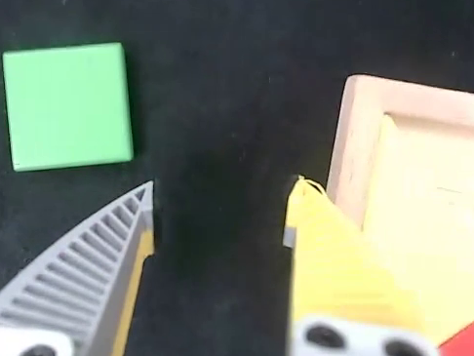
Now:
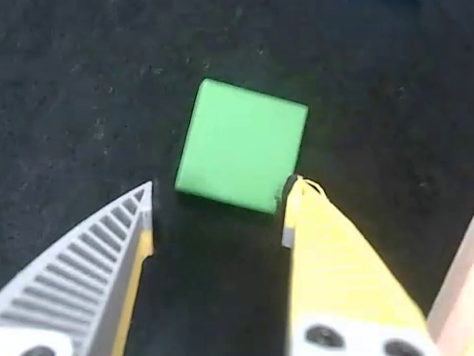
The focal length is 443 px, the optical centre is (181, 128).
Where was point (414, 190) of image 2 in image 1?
[265, 85]
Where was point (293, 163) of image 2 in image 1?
[125, 102]
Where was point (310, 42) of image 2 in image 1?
out of view
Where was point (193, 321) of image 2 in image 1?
hidden
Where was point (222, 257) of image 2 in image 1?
hidden
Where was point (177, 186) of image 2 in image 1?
[17, 167]
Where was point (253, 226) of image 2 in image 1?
[115, 176]
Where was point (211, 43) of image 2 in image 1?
[8, 10]
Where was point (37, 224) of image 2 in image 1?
out of view
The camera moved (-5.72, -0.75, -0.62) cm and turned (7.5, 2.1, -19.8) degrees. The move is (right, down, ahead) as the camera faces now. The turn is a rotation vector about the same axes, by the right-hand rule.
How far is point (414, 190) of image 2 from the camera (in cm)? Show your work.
Same point in image 1: (265, 85)
Lens distortion: small
With the camera's turn undone = (265, 85) rotated by (-7.5, -2.1, 19.8) degrees = (248, 170)
Disparity in x = 248 − 414 = -166 px
Pixels from centre = 248 − 181 = 67 px
Depth = (focal length × move right − pixels from centre × move ahead) ÷ disparity = (443 × (-5.72) − 67 × (-0.62)) ÷ (-166) = (-2533.96 − (-41.54)) ÷ (-166) = -2492.42 ÷ (-166) = 15.0 cm
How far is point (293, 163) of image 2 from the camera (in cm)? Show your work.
Same point in image 1: (125, 102)
Lens distortion: small
With the camera's turn undone = (125, 102) rotated by (-7.5, -2.1, 19.8) degrees = (111, 139)
Disparity in x = 111 − 293 = -182 px
Pixels from centre = 111 − 181 = -70 px
Depth = (focal length × move right − pixels from centre × move ahead) ÷ disparity = (443 × (-5.72) − (-70) × (-0.62)) ÷ (-182) = (-2533.96 − 43.4) ÷ (-182) = -2577.36 ÷ (-182) = 14.2 cm
